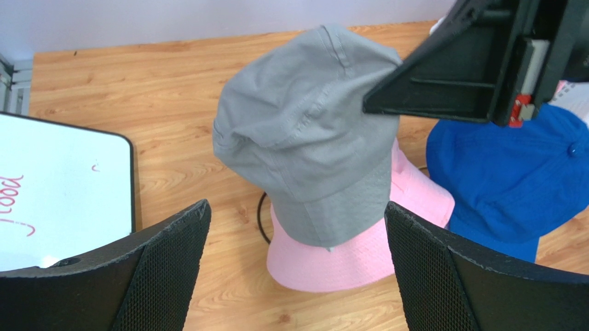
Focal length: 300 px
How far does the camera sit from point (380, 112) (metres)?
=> The depth is 0.209m.
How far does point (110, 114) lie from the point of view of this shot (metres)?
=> 0.542m, roughly.
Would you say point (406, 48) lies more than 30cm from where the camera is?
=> Yes
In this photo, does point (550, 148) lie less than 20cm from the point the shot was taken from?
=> No
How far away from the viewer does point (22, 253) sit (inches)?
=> The depth is 13.4in.
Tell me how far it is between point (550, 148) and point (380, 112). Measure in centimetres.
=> 24.1cm or so.
